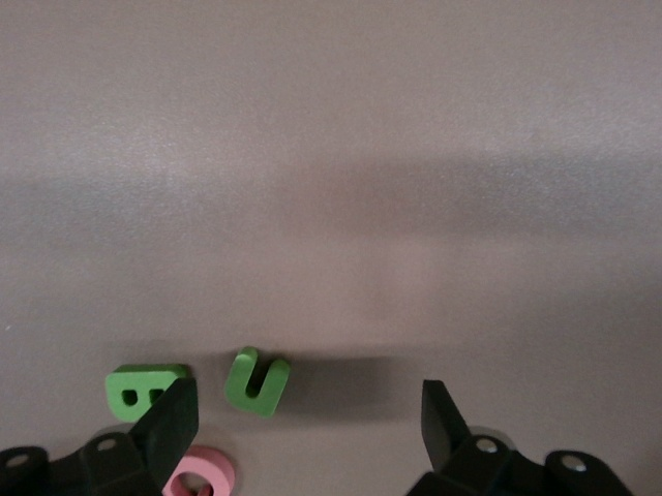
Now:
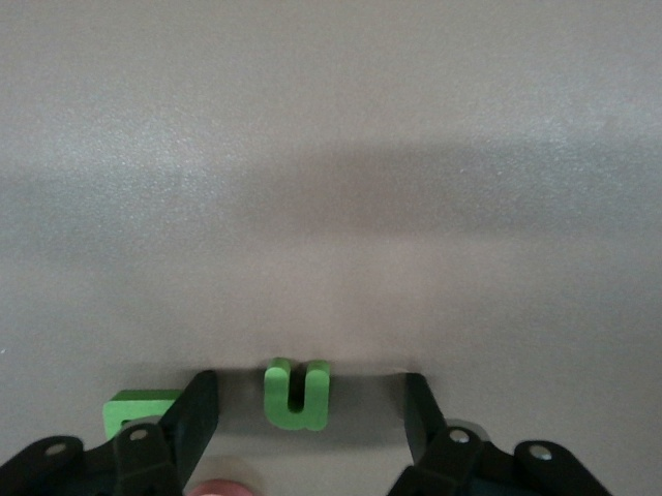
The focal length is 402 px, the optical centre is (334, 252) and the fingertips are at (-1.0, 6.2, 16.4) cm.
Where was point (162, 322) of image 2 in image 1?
[150, 304]
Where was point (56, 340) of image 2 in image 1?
[55, 318]
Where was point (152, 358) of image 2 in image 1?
[142, 335]
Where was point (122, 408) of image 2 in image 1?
[122, 379]
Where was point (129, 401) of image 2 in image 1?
[128, 373]
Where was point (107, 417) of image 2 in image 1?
[108, 387]
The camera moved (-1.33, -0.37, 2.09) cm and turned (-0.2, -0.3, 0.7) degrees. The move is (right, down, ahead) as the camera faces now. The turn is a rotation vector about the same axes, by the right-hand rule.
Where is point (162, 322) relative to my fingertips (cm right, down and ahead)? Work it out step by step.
Match in image 1: (150, 304)
Lens distortion: small
Corrected for the turn = (150, 304) rotated by (0.2, 0.3, -0.7) degrees = (153, 305)
Parallax in y = 305 - 322 = -17 px
Pixels from centre = 305 - 252 = 53 px
Depth = (focal length * move down - pixels from centre * move ahead) / parallax = (402 * (-0.37) - 53 * 2.09) / (-17) = (-148.74 - 110.77) / (-17) = -259.51 / (-17) = 15.3 cm
Right of the camera = (x - centre x) * depth / focal length = (162 - 334) * 15.3 / 402 = -6.5 cm
Down from the camera = (y - centre y) * depth / focal length = (322 - 252) * 15.3 / 402 = 2.7 cm
From the fingertips = (right, down, depth) - fingertips = (-6.5, 2.7, 15.3) - (-1.0, 6.2, 16.4) = (-5.5, -3.5, -1.1) cm
Between the fingers? no
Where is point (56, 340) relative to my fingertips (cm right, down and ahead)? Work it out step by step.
Match in image 1: (55, 318)
Lens distortion: small
Corrected for the turn = (55, 318) rotated by (0.2, 0.3, -0.7) degrees = (59, 320)
Parallax in y = 320 - 340 = -20 px
Pixels from centre = 320 - 252 = 68 px
Depth = (focal length * move down - pixels from centre * move ahead) / parallax = (402 * (-0.37) - 68 * 2.09) / (-20) = (-148.74 - 142.12) / (-20) = -290.86 / (-20) = 14.5 cm
Right of the camera = (x - centre x) * depth / focal length = (56 - 334) * 14.5 / 402 = -10.0 cm
Down from the camera = (y - centre y) * depth / focal length = (340 - 252) * 14.5 / 402 = 3.2 cm
From the fingertips = (right, down, depth) - fingertips = (-10.0, 3.2, 14.5) - (-1.0, 6.2, 16.4) = (-9.0, -3.0, -1.9) cm
Between the fingers? no
